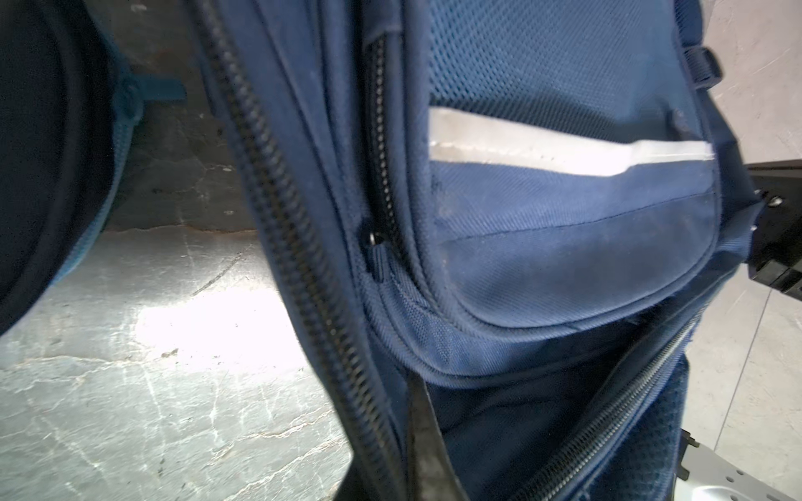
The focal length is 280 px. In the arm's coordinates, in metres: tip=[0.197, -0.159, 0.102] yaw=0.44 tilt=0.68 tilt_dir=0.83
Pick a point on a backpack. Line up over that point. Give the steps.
Backpack: at (505, 204)
Going straight down, the gripper lands at: (308, 304)
Gap right in the picture ~ 0.023 m
Gap up in the picture ~ 0.062 m
Picture right, in the arm's axes = (cos(yaw), sin(yaw)) = (cos(0.44), sin(0.44)) = (0.905, 0.426)
Picture up, in the arm's axes = (-sin(yaw), cos(yaw)) = (-0.426, 0.905)
Move = gap right * picture right + gap up * picture up = 0.023 * (0.905, 0.426) + 0.062 * (-0.426, 0.905) = (-0.006, 0.066) m
Target = tip + move = (0.197, -0.159) + (-0.006, 0.066) = (0.191, -0.093) m
Length of the move = sqrt((-0.006)**2 + 0.066**2) = 0.066 m
Lined up already (within 0.02 m)? 0.066 >= 0.02, so no
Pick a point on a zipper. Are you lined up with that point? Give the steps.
Zipper: at (371, 446)
Going straight down, the gripper lands at: (308, 304)
Gap right in the picture ~ -0.021 m, after correcting for the viewing angle (in raw pixels, the point is right of the landing spot)
Gap up in the picture ~ 0.010 m, after correcting for the viewing angle (in raw pixels, the point is below the landing spot)
Picture right, in the arm's axes = (cos(yaw), sin(yaw)) = (cos(0.44), sin(0.44)) = (0.905, 0.426)
Picture up, in the arm's axes = (-sin(yaw), cos(yaw)) = (-0.426, 0.905)
Move = gap right * picture right + gap up * picture up = -0.021 * (0.905, 0.426) + 0.010 * (-0.426, 0.905) = (-0.023, 0.000) m
Target = tip + move = (0.197, -0.159) + (-0.023, 0.000) = (0.174, -0.159) m
Length of the move = sqrt((-0.023)**2 + 0.000**2) = 0.023 m
Lined up (within 0.02 m)? 0.023 >= 0.02, so no
